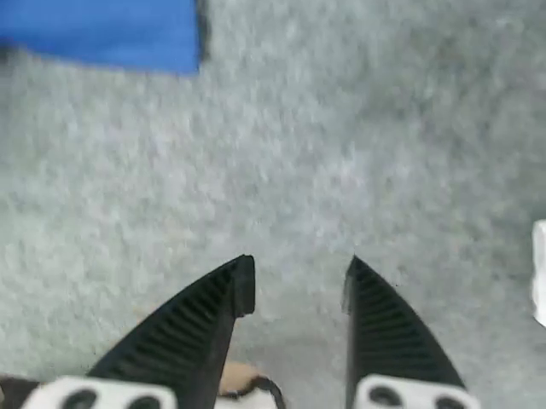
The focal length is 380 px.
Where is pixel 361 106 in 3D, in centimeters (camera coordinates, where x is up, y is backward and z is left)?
(4.0, -15.6, -3.3)

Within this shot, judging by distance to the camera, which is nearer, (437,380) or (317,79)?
(437,380)

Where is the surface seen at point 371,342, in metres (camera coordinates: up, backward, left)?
(-0.032, -0.090, -0.021)

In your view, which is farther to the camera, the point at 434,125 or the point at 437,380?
the point at 434,125

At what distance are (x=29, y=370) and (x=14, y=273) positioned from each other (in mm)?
85

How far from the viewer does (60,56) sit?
0.152m

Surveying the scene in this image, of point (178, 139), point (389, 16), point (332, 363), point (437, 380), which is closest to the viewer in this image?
point (437, 380)

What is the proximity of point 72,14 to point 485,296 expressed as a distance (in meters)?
0.228

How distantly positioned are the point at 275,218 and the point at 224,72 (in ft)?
0.230

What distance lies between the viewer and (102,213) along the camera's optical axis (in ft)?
0.620

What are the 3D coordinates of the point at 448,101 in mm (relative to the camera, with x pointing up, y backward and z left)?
(41, -153, -67)

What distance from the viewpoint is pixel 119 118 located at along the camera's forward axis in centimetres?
16.4

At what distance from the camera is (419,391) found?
74 mm

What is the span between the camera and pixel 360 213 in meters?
0.181

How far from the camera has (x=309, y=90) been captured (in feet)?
0.506

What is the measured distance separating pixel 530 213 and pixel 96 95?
197 millimetres

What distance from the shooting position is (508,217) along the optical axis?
0.585 ft

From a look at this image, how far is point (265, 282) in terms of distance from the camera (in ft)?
0.677

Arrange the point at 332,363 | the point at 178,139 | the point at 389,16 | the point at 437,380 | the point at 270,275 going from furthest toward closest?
the point at 332,363, the point at 270,275, the point at 178,139, the point at 389,16, the point at 437,380

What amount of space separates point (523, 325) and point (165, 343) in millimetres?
205

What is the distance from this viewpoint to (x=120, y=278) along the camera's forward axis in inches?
8.26

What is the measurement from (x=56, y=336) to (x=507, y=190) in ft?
0.857

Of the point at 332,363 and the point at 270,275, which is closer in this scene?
the point at 270,275
